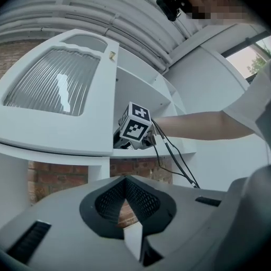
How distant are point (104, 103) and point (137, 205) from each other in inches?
7.04

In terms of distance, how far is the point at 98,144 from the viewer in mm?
122

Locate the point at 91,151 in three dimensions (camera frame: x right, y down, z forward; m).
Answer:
(-0.069, 0.025, 0.114)

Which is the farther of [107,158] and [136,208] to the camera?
[107,158]

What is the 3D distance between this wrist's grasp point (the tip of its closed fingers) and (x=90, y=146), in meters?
0.075

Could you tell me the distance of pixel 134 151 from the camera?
0.190 m

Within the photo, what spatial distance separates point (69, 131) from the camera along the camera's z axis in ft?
0.325

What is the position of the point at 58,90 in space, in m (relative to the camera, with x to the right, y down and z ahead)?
(-0.149, -0.090, 0.103)

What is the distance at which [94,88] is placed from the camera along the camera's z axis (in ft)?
0.481

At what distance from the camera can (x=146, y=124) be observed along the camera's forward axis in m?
0.194

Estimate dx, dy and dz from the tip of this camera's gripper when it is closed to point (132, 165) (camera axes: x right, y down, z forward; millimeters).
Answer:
(-18, 157, 431)

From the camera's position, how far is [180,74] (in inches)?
39.98

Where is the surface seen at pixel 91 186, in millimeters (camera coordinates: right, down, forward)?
(-46, 56, 70)

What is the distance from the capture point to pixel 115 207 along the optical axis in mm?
74

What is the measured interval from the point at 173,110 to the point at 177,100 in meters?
0.387

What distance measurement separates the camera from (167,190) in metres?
0.068

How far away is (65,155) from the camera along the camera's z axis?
0.319ft

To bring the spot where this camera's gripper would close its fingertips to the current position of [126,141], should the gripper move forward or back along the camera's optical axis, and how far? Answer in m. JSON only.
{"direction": "forward", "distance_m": 0.119}

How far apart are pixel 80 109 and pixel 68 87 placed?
6.7 centimetres

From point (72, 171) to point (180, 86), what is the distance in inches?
60.15

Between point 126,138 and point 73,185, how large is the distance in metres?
0.377

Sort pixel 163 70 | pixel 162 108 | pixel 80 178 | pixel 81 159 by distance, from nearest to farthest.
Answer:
pixel 81 159 < pixel 80 178 < pixel 162 108 < pixel 163 70

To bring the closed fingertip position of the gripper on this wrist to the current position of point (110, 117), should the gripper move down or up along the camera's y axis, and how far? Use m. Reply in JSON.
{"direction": "up", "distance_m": 0.090}

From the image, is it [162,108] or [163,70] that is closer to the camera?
[162,108]

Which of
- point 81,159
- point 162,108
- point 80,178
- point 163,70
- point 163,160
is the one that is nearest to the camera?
point 81,159

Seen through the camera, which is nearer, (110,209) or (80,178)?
(110,209)

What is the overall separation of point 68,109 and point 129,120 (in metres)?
0.128
